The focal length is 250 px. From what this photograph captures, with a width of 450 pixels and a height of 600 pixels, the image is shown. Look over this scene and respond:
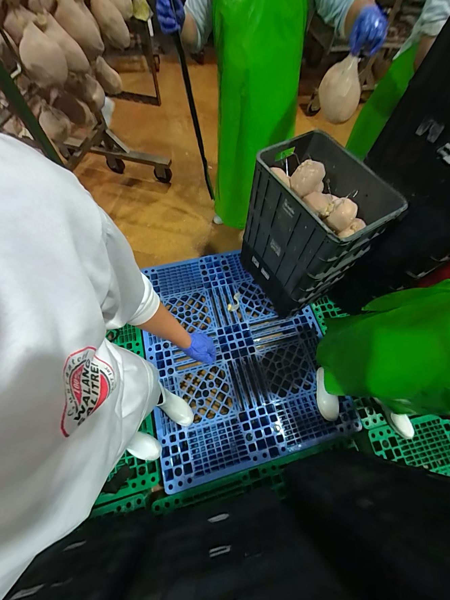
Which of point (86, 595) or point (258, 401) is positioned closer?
point (86, 595)

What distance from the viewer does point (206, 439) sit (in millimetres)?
1194

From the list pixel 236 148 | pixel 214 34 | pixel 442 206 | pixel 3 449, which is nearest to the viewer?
pixel 3 449

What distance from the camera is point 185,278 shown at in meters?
1.549

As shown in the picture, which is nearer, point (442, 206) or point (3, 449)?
point (3, 449)

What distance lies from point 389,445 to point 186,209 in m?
1.960

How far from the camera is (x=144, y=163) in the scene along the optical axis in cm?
190.8

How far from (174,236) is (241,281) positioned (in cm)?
66.8

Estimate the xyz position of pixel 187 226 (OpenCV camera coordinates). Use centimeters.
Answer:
(-28.5, -55.3, 185.9)

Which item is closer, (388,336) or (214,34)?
(388,336)

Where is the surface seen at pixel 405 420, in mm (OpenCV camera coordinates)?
(870, 579, 1186)

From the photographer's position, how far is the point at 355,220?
3.353 ft

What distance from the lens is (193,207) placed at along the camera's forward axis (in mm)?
1939

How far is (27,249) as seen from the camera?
15.3 cm

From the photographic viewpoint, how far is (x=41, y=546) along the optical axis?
0.609ft

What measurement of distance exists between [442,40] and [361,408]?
1.397 m

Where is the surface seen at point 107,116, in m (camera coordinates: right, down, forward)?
(-0.990, -1.539, 2.070)

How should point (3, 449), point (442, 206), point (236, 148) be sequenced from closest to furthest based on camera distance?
1. point (3, 449)
2. point (442, 206)
3. point (236, 148)

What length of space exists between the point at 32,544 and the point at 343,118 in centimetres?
132.1

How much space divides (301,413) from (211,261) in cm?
100.2

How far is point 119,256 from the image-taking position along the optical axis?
25.5 centimetres

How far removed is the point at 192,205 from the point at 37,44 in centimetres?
120.5

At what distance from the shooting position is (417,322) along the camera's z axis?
65.8 cm
